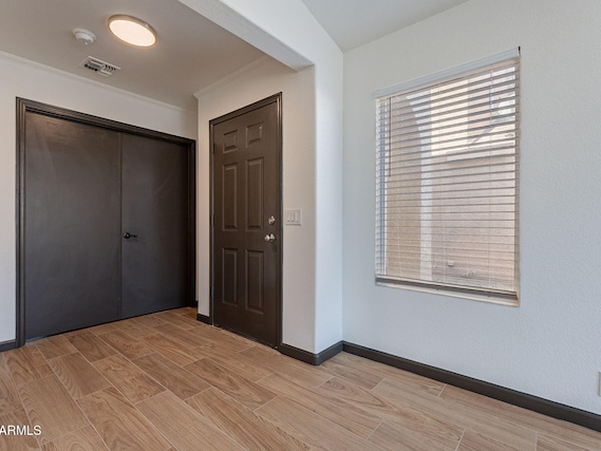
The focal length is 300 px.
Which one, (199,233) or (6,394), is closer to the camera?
(6,394)

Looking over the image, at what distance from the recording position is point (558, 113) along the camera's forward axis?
159cm

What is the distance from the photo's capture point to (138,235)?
3.39 meters

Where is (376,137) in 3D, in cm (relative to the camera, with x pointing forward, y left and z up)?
(228, -58, 67)

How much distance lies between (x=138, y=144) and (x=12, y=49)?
1.19 m

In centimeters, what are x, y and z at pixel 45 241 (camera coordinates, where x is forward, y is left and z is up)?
(278, 234, -15)

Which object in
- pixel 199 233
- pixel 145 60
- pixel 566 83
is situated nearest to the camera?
pixel 566 83

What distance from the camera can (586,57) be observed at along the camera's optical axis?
60.1 inches

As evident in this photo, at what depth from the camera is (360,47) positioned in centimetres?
236

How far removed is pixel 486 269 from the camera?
1.85 m

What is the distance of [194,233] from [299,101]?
2.31 m

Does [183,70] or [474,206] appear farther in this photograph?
[183,70]

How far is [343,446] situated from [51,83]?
3662 millimetres

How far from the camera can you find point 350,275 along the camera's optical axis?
2.43m

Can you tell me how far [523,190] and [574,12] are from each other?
3.10 feet

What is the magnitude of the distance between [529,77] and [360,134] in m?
1.07

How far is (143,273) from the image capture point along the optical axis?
343cm

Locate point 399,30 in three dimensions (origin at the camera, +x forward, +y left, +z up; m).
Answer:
(2.13, -0.71, 1.40)

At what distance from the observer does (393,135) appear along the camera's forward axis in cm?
222

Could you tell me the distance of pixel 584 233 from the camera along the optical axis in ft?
5.02

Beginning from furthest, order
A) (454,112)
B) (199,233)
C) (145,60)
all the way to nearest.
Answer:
(199,233) → (145,60) → (454,112)

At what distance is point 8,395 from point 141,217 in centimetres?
195

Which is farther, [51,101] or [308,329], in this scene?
[51,101]
